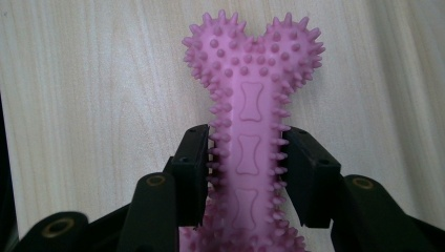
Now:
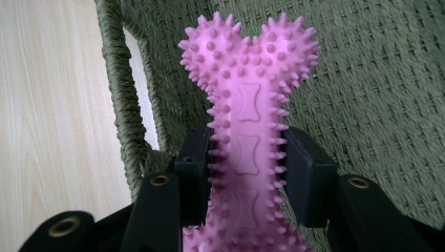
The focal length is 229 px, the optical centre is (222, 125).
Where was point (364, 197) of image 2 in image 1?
on the gripper
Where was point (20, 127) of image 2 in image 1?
[108, 46]
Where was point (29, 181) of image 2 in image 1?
[129, 157]
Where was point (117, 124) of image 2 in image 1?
moved
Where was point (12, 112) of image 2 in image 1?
[90, 15]
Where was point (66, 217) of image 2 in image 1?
on the gripper
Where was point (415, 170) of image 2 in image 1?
out of view
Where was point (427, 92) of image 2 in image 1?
out of view
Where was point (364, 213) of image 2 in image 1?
on the gripper
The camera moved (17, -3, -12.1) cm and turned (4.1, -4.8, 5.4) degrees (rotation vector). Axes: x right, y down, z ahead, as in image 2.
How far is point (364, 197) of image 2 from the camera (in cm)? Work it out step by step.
In image 1: it moves with the camera, so can't triangulate
Depth ~ 5.7 cm
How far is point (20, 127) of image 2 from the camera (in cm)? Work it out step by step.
In image 1: (108, 46)
Lens distortion: small
Without the rotation = (108, 46) rotated by (-4.1, 4.8, -5.4) degrees = (127, 76)
Disparity in x = 127 - 20 = 107 px
Pixels from centre = 127 - 222 = -95 px
Depth = (focal length * move right - pixels from centre * move ahead) / disparity = (229 * 17 - (-95) * (-12.1)) / 107 = (3893 - 1149.5) / 107 = 2743.5 / 107 = 25.6 cm
